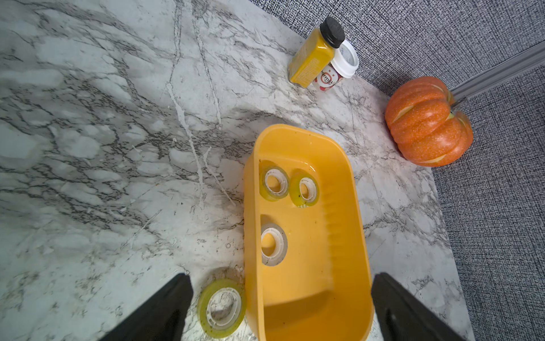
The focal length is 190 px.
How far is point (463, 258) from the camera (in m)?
0.55
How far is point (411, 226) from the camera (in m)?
0.45
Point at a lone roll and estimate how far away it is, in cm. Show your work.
Pixel: (220, 307)
Opposite edges: (197, 308), (244, 308)
Size in pixels = 244 - 197 = 47 px
Physical size ≈ 4.6 cm
Depth = focal length * physical size / size in pixels = 190 * 4.6 / 47 = 18.6 cm
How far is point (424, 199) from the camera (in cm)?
52.7
